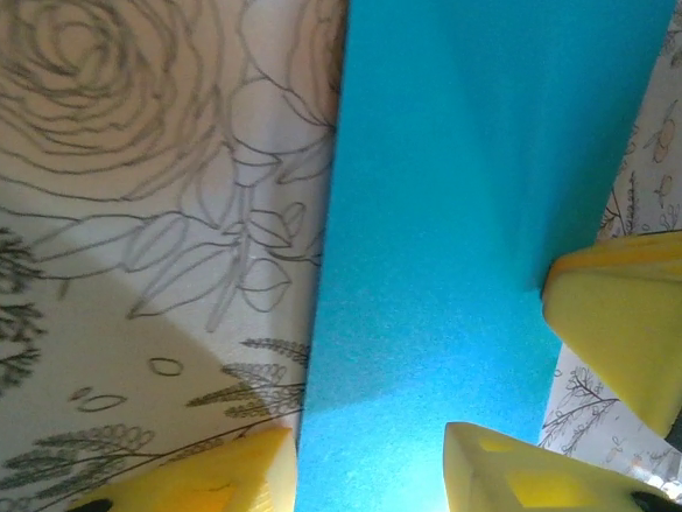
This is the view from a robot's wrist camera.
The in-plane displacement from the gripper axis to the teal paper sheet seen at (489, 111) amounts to 2.5 centimetres to the right and 6.2 centimetres up.
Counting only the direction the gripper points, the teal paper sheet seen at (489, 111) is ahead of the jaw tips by 3.1 centimetres.
